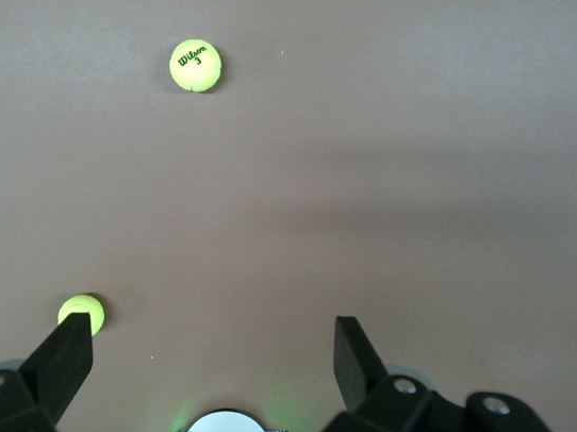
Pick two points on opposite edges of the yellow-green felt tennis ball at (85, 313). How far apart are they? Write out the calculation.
Actual size: about 6.6 cm
Edge pixels: (62, 305), (103, 320)
Size in pixels = sqrt((103 - 62)^2 + (320 - 305)^2) = 44 px
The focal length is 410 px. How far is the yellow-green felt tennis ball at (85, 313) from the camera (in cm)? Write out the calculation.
Depth = focal length * actual size / size in pixels = 410 * 6.6 / 44 = 61.5 cm
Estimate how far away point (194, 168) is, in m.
0.624
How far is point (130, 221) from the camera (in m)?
0.641
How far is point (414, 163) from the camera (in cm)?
62.1
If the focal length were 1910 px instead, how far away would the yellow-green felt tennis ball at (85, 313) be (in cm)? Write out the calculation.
Depth = focal length * actual size / size in pixels = 1910 * 6.6 / 44 = 286.5 cm
